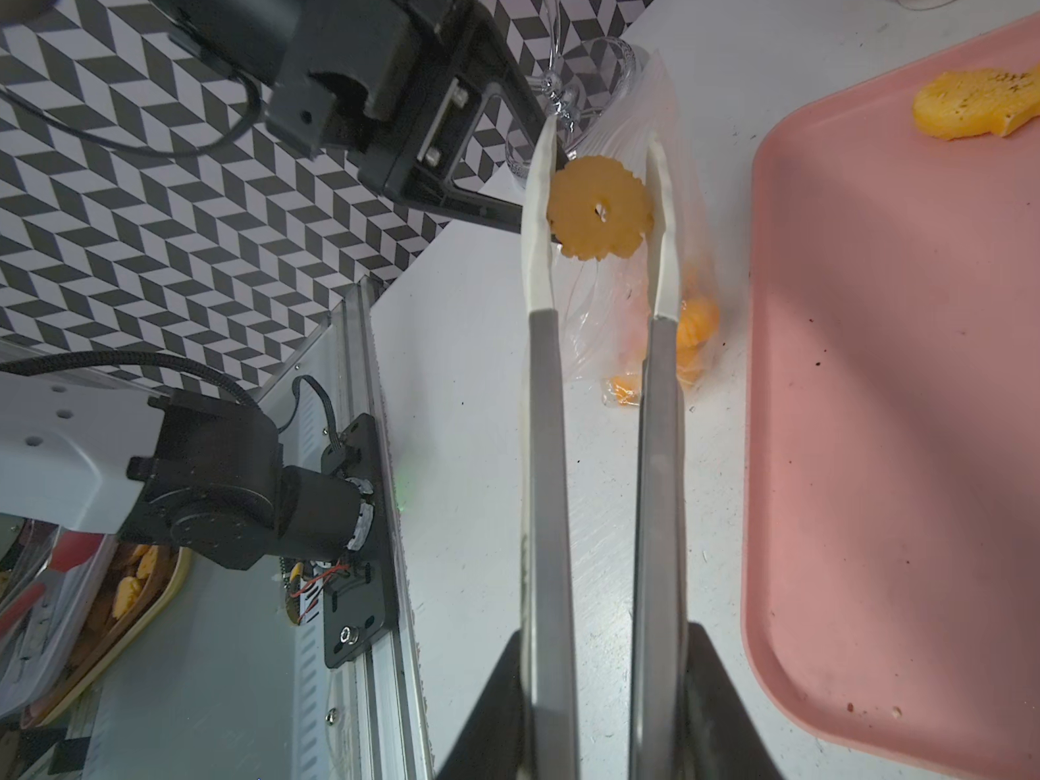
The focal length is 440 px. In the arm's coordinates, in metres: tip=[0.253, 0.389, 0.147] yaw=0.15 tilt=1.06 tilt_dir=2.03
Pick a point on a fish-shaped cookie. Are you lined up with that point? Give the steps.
Fish-shaped cookie: at (997, 103)
Where the gripper would land if lowered straight down: (725, 664)
Error right in the image ≈ 0.166 m
Error up in the image ≈ 0.216 m
Image right, in the arm's axes = (cos(yaw), sin(yaw)) = (cos(0.15), sin(0.15)) = (0.989, 0.149)
Image up, in the arm's axes = (-sin(yaw), cos(yaw)) = (-0.149, 0.989)
Move = error right × image right + error up × image up = 0.166 × (0.989, 0.149) + 0.216 × (-0.149, 0.989) = (0.132, 0.238) m
Target = tip + move = (0.253, 0.389) + (0.132, 0.238) = (0.385, 0.627) m
Length of the move = √(0.132² + 0.238²) = 0.272 m
Lined up (within 0.02 m)? 0.272 ≥ 0.02, so no
